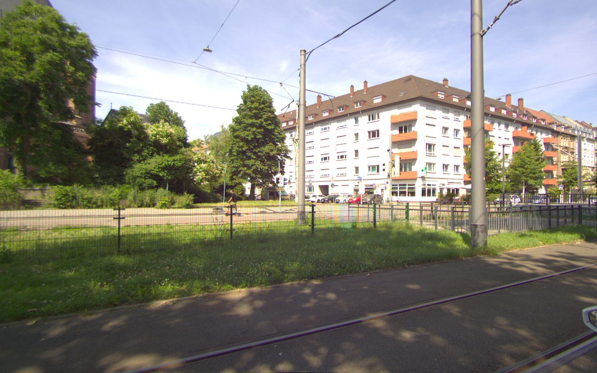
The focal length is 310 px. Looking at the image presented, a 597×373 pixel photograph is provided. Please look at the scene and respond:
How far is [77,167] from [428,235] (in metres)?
33.0

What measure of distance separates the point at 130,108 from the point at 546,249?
33.8m

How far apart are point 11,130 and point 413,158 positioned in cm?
4660

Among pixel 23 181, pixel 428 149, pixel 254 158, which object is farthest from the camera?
pixel 428 149

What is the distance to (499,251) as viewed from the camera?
738 centimetres

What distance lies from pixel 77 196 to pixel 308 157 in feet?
143

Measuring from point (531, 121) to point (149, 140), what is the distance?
72405mm

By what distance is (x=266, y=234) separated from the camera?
29.6ft

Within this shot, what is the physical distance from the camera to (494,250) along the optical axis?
291 inches

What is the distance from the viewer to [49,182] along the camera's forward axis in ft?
91.5

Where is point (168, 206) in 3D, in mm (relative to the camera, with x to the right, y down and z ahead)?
(-11721, 1539, 27055)

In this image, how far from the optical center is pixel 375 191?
1931 inches

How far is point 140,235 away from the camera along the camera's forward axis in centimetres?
903

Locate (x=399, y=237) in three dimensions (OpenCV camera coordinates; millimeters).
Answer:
(2688, 1293, 8352)

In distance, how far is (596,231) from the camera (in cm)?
1088

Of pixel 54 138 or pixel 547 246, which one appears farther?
pixel 54 138

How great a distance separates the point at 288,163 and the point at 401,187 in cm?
2801

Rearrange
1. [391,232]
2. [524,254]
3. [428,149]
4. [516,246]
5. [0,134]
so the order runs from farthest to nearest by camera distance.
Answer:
[428,149], [0,134], [391,232], [516,246], [524,254]

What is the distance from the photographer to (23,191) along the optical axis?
23376 millimetres

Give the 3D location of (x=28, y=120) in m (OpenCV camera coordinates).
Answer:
(-23.59, -5.71, 26.56)

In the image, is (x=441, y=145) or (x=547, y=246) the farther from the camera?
(x=441, y=145)

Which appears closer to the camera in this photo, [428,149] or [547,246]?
[547,246]

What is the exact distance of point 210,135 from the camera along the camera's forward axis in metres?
56.9
